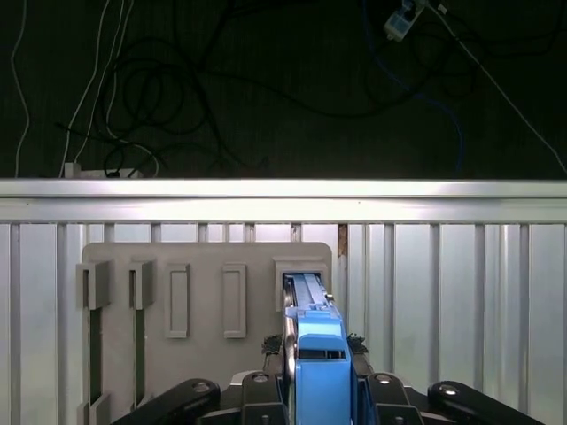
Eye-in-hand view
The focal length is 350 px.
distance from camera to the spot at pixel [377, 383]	11 cm
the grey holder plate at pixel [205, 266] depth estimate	29 cm
